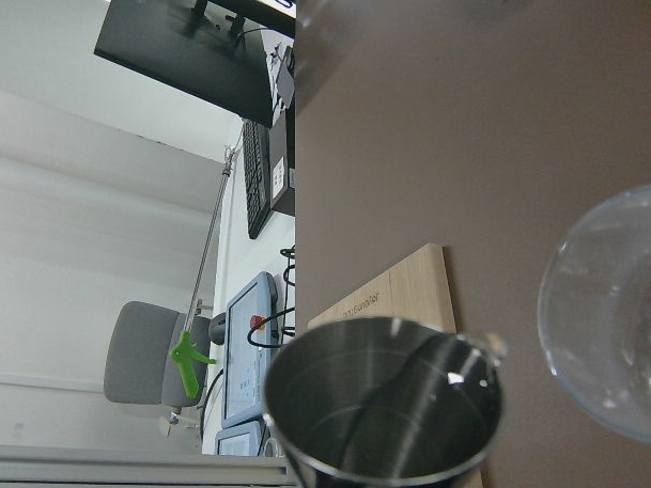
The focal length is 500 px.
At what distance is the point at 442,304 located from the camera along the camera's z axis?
44.7cm

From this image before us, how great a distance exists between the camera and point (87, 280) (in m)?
2.496

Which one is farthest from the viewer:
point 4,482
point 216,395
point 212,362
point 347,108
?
point 212,362

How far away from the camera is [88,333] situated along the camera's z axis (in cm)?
239.2

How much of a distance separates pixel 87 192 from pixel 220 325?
61.60 inches

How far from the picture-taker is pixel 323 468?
0.186 m

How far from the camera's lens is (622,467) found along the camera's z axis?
0.296 meters

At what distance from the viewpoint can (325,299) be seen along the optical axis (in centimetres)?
65.9

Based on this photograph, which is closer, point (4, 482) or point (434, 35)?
point (4, 482)

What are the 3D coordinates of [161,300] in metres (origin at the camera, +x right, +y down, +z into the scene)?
(-0.875, 0.303, 2.661)

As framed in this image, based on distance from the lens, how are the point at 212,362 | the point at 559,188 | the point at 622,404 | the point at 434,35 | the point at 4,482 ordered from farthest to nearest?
the point at 212,362
the point at 434,35
the point at 4,482
the point at 559,188
the point at 622,404

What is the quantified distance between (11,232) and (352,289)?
7.707ft

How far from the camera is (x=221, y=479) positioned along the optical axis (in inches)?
21.40

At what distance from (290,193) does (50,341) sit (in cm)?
184.9

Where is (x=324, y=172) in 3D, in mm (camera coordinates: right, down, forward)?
(-2, -109, 757)

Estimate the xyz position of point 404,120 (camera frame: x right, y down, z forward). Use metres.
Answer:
(0.095, -0.149, 0.598)

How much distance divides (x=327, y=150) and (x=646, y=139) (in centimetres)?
49.0

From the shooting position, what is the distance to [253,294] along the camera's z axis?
109.3cm

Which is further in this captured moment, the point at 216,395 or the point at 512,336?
the point at 216,395

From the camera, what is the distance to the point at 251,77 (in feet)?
3.263

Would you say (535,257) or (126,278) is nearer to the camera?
(535,257)

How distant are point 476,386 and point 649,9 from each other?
311mm

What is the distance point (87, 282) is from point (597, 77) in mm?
2556
